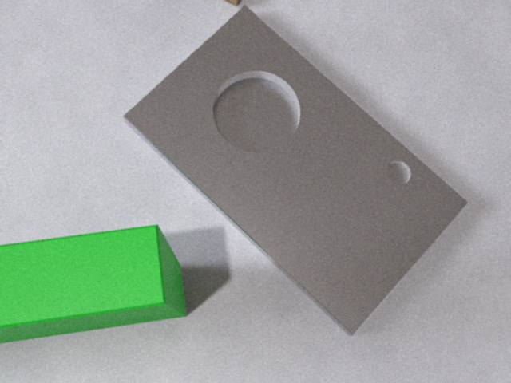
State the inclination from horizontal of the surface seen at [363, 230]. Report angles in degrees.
0
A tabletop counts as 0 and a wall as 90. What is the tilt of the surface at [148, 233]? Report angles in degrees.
0
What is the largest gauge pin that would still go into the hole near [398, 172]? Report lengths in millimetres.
12
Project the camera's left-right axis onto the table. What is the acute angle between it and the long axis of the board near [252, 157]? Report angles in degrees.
43
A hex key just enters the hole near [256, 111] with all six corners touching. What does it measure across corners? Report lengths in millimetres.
45
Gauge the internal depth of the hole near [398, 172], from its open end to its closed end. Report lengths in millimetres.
4
